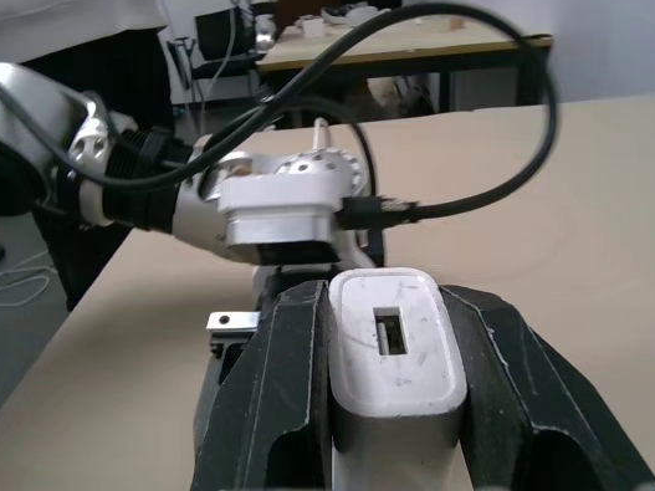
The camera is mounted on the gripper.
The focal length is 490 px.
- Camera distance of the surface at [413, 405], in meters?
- Close to 0.075 m.
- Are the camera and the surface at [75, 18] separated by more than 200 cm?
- no
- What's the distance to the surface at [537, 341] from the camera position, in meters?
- I'd estimate 0.069 m.
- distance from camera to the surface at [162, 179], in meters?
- Somewhere near 0.203 m.
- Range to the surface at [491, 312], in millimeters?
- About 77 mm.
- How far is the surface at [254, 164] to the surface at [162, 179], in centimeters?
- The distance is about 8.5 cm.
